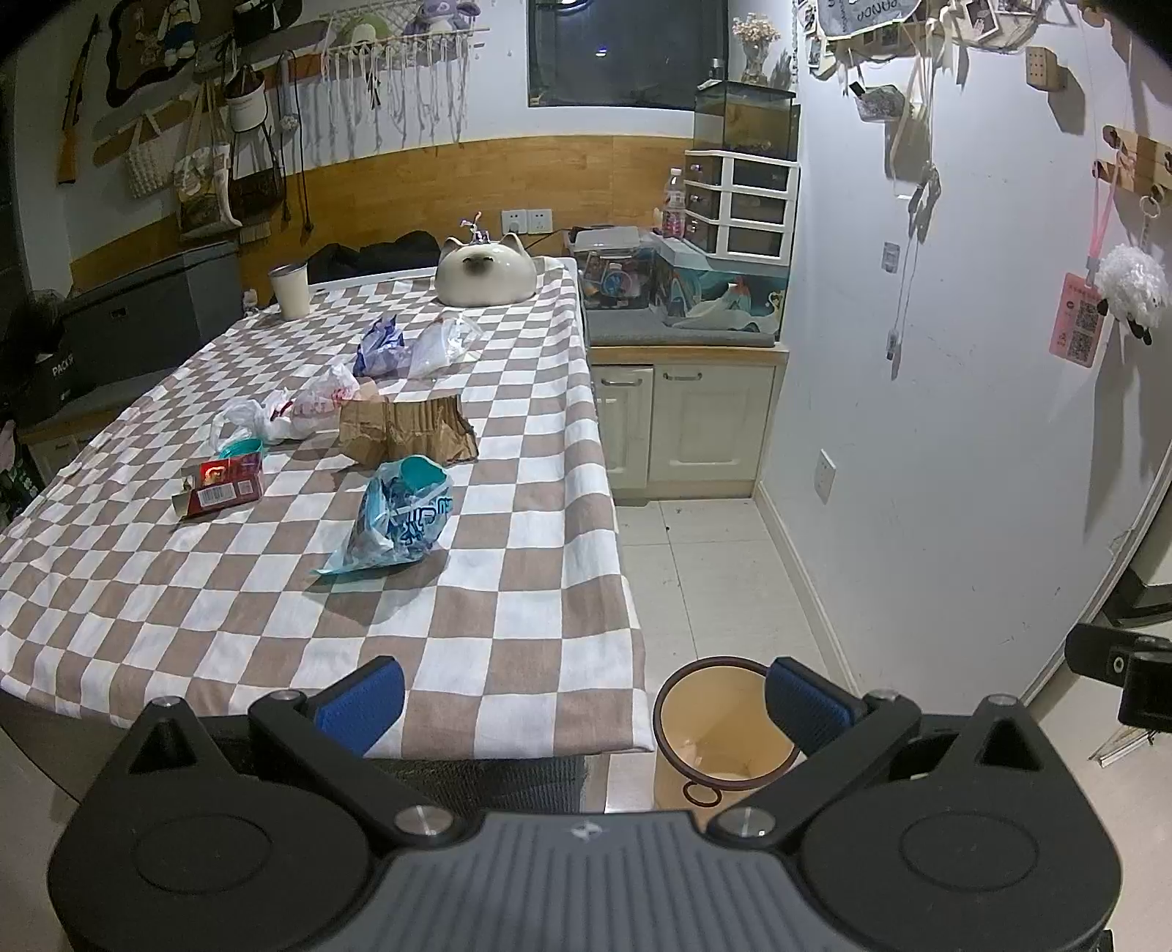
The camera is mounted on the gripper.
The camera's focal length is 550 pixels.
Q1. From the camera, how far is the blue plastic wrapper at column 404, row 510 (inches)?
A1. It's roughly 12.6 inches from the lens.

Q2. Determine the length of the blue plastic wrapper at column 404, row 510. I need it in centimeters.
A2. Looks like 7.8 centimeters.

